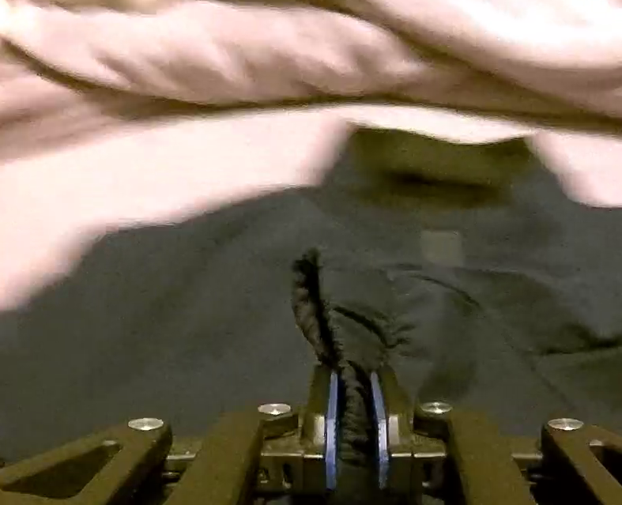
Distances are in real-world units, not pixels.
* **Distance (the spot at pixel (524, 90), the spot at pixel (567, 224)):** 21.1 cm
* **measured depth of the spot at pixel (382, 14):** 54.2 cm
* **farthest of the spot at pixel (524, 90) and the spot at pixel (88, 413):** the spot at pixel (524, 90)
* **depth reading for the spot at pixel (506, 207):** 39.6 cm
* **range to the spot at pixel (567, 224):** 38.0 cm
* **depth at the spot at pixel (77, 6):** 55.7 cm
* **the spot at pixel (91, 75) camera range:** 53.4 cm
